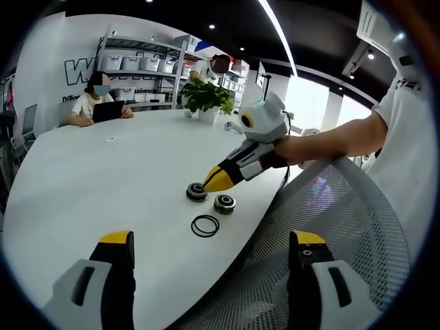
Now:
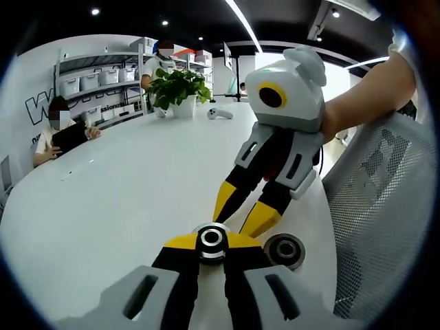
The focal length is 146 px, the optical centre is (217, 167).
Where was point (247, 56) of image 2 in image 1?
[282, 77]
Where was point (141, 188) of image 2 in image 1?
[167, 160]
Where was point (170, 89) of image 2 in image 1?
[200, 97]
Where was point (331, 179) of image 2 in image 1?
[284, 189]
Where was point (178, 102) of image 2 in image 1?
[204, 109]
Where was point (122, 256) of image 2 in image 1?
[150, 185]
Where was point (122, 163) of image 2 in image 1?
[155, 143]
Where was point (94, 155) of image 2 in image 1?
[131, 131]
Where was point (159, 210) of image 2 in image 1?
[175, 171]
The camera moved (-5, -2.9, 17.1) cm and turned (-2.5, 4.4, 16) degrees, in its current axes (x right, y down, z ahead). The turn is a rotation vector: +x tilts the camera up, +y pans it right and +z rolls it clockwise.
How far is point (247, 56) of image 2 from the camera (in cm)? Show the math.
Same point in image 1: (282, 77)
Lens distortion: too large to triangulate
Depth ≈ 428.2 cm
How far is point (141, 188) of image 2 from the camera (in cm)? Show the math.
Same point in image 1: (167, 160)
Lens distortion: too large to triangulate
Depth ≈ 22.0 cm
